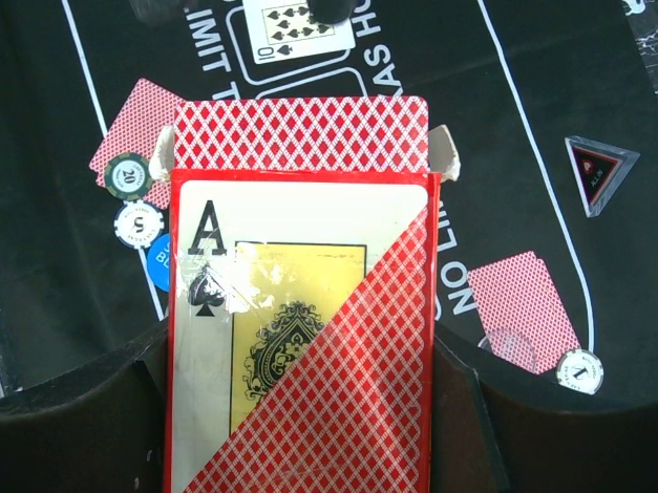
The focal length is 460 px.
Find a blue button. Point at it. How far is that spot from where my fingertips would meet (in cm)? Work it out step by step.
Where the fingertips would meet: at (300, 314), depth ≈ 14.9 cm
Blue button: at (158, 254), depth ≈ 36.6 cm
Ahead = object depth − fingertip depth = 36.6 − 14.9 = 21.7 cm
Right of the fingertips ≈ -11.7 cm
Down from the fingertips ≈ -2.1 cm
Straight-line distance = √(ahead² + right² + down²) = √(21.7² + (-11.7)² + (-2.1)²) = 24.7 cm
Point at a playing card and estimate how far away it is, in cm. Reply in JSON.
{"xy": [288, 37], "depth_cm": 38.8}
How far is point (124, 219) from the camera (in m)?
0.369
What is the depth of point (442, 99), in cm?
39.0
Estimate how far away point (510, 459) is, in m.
0.068
